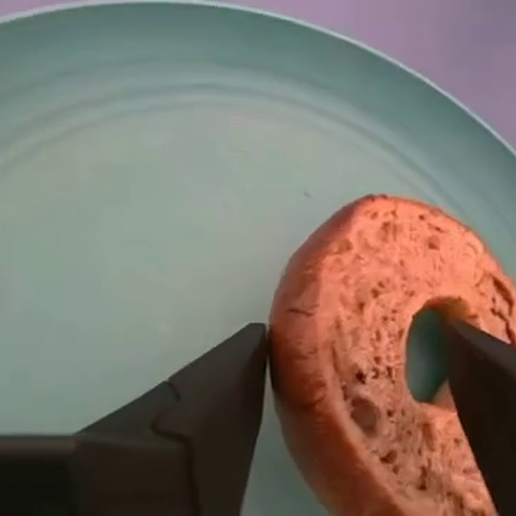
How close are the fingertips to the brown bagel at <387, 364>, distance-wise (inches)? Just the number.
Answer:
0.4
